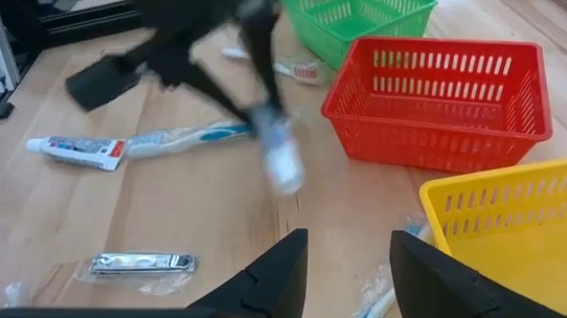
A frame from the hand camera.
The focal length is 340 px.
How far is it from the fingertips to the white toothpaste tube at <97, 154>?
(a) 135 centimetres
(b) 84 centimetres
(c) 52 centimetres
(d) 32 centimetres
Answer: d
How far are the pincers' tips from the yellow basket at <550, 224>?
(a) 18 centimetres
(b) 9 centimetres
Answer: a
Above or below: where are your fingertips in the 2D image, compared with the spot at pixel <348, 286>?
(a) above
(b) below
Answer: a
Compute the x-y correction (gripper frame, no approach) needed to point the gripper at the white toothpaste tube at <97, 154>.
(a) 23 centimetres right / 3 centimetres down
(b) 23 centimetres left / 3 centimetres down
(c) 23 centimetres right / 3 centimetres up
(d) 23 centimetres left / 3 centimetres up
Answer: b
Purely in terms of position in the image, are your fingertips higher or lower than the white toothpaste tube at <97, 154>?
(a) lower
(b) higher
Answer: a
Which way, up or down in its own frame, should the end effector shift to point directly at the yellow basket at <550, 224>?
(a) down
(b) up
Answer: a
